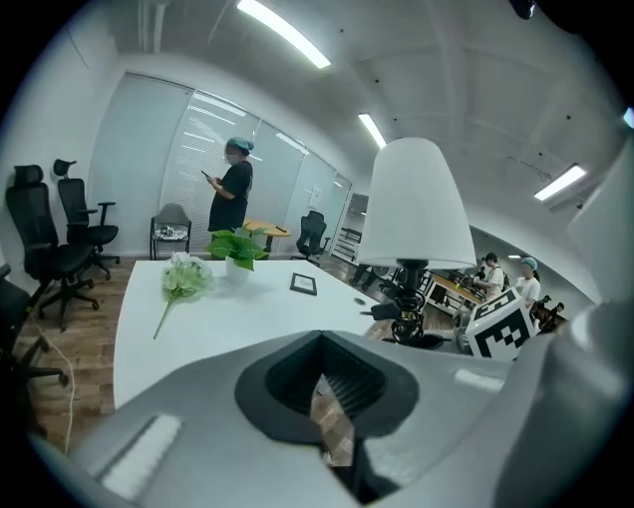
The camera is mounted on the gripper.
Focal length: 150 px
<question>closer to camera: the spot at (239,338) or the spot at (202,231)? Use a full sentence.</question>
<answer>The nearer to the camera, of the spot at (239,338) and the spot at (202,231), is the spot at (239,338).</answer>
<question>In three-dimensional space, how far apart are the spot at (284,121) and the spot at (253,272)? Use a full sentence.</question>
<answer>The straight-line distance between the spot at (284,121) and the spot at (253,272) is 279.7 centimeters.</answer>
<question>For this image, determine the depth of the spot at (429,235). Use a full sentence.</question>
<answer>Seen from the camera, the spot at (429,235) lies at a depth of 12.5 centimeters.</answer>
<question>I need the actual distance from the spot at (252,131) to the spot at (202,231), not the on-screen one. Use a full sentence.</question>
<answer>The distance from the spot at (252,131) to the spot at (202,231) is 170.4 centimeters.</answer>
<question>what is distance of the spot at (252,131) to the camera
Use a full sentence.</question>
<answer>Looking through the camera, the spot at (252,131) is about 183.5 centimeters away.</answer>
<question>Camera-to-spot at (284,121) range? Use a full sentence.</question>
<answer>The spot at (284,121) has a depth from the camera of 206.2 centimeters.</answer>
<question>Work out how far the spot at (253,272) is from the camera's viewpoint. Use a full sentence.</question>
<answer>In camera coordinates, the spot at (253,272) has a depth of 59.1 centimeters.</answer>
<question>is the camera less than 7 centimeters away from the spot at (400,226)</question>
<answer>No</answer>
